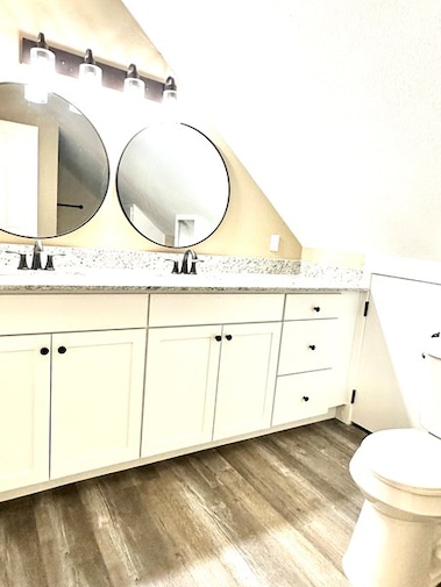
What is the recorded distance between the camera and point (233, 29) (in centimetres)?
170

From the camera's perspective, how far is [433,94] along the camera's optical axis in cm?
133

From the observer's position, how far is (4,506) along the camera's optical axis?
1602 mm

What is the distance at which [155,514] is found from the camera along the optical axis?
1.59 meters

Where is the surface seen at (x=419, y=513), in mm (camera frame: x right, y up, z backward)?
(579, -639, -1189)

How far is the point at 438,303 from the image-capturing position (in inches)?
78.0

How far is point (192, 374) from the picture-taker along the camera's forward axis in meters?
1.85

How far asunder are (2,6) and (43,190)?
28.6 inches

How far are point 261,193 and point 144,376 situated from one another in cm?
134

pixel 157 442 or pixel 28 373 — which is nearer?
pixel 28 373

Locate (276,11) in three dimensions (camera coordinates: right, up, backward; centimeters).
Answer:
(20, 98, -148)

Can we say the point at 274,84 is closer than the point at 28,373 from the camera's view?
No

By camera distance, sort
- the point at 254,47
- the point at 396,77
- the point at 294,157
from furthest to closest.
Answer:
the point at 294,157 → the point at 254,47 → the point at 396,77

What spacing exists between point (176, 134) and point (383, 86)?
115cm

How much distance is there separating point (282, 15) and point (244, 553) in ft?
6.09

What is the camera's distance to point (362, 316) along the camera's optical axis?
2.35m

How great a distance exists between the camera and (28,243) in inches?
76.1

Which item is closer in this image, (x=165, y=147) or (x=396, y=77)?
(x=396, y=77)

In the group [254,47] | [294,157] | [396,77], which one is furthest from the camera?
[294,157]

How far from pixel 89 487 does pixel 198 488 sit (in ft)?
1.45

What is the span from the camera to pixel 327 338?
2.26 m

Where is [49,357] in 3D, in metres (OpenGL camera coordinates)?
(-0.60, -0.23, -1.53)

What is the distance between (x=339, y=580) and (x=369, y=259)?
1.56 metres
